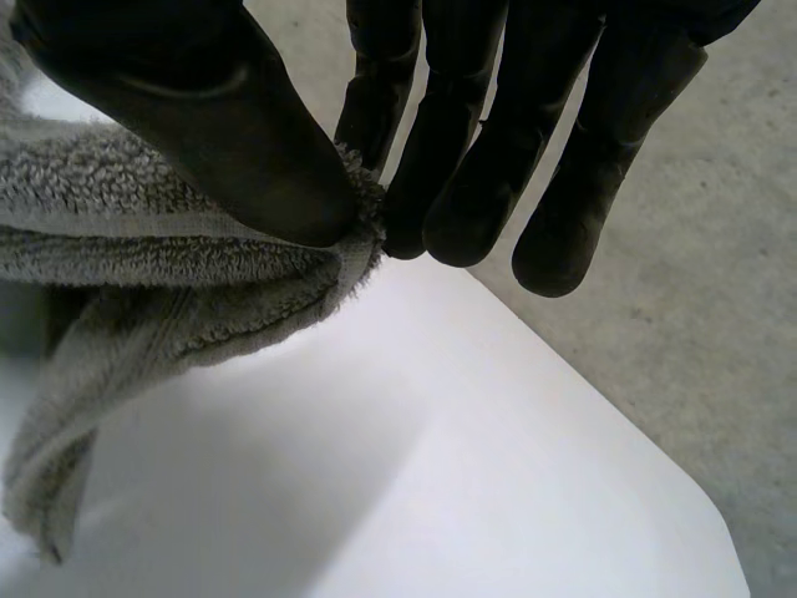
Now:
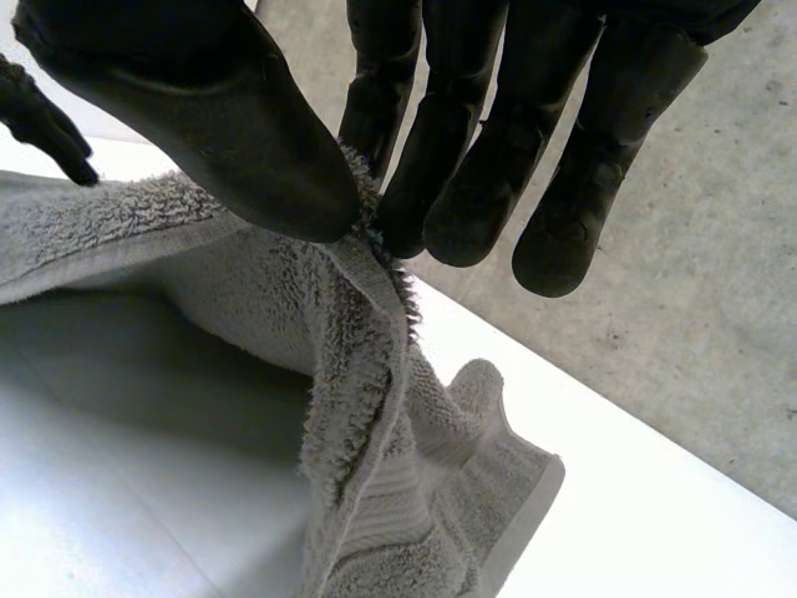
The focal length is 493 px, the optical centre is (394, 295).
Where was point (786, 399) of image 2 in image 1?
[632, 299]
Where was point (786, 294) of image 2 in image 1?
[655, 201]
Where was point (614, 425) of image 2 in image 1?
[481, 304]
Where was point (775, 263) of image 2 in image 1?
[653, 170]
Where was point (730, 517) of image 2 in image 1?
[559, 391]
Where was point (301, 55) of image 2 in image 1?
out of view
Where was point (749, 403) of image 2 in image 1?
[601, 299]
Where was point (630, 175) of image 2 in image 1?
hidden
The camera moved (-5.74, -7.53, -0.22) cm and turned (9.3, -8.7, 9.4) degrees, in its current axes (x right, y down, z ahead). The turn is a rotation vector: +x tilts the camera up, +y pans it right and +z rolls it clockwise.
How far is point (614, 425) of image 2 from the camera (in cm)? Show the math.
Same point in image 1: (481, 304)
Lens distortion: small
Corrected for the turn = (481, 304) rotated by (-9.3, 8.7, -9.4) degrees = (570, 365)
Disparity in y = 365 - 425 = -60 px
Pixels from centre = 365 - 295 = 70 px
Depth = (focal length * move down - pixels from centre * move ahead) / disparity = (493 * (-7.53) - 70 * (-0.22)) / (-60) = (-3712.29 - (-15.4)) / (-60) = -3696.89 / (-60) = 61.6 cm
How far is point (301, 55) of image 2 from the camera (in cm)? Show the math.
Same point in image 1: out of view, so can't triangulate
Depth: about 83.5 cm
